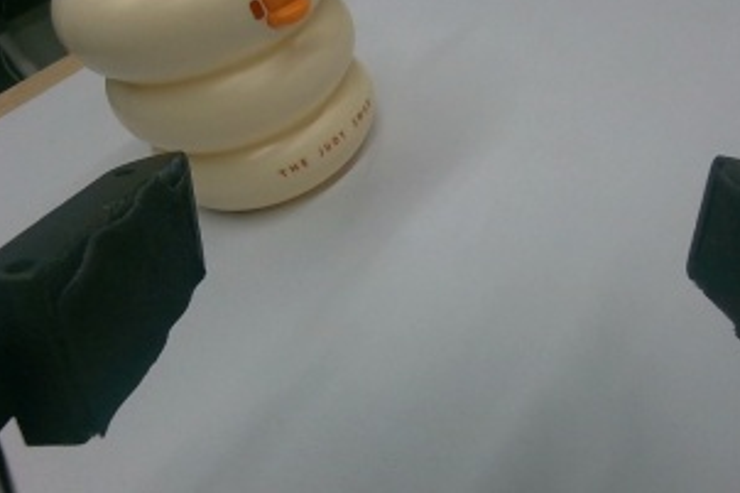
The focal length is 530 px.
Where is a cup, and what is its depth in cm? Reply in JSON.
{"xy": [219, 64], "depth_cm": 17.5}
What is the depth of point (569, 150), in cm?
21.1
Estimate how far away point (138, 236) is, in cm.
7.6
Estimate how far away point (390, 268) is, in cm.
18.8
